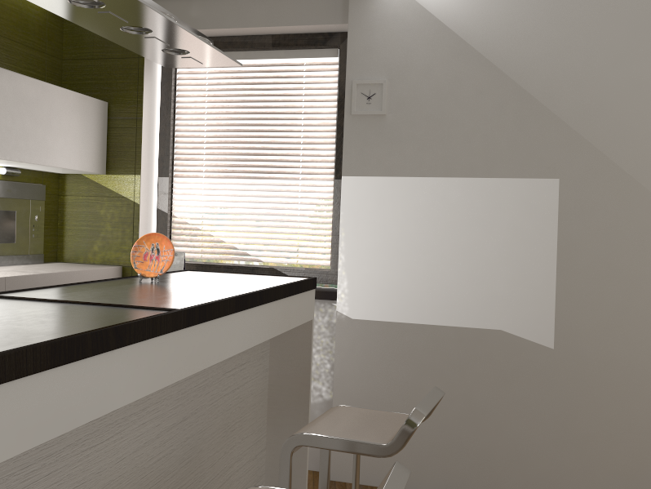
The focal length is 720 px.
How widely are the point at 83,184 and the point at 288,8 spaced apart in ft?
5.31

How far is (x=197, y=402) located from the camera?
8.53 ft

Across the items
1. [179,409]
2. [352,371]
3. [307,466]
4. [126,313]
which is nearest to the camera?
[126,313]

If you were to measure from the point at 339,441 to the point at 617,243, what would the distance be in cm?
203

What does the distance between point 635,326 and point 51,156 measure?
3.07m

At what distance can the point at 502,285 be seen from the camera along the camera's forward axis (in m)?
3.69

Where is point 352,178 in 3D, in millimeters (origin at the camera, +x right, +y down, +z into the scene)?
(144, -351, 3856)

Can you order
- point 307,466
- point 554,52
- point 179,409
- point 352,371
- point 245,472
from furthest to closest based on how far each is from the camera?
point 352,371, point 554,52, point 307,466, point 245,472, point 179,409

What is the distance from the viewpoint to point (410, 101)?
378cm

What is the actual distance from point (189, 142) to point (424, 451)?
2253 mm

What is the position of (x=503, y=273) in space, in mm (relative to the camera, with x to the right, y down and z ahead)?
(897, 144, 3683)

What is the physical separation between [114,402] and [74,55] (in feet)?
10.8

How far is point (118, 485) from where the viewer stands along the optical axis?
2.07m

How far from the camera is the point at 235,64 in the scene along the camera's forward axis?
9.18 feet

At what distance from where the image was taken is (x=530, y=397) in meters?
3.66

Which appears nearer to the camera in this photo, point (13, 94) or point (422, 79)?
point (13, 94)

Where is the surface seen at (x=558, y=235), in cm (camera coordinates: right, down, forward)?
(115, -4, 362)

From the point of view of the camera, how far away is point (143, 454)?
221 centimetres

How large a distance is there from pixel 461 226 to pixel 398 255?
35 cm

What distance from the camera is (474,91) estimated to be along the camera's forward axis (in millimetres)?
3701

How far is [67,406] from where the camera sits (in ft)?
4.74

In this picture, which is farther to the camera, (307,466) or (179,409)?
(307,466)

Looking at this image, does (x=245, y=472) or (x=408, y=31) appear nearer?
(x=245, y=472)
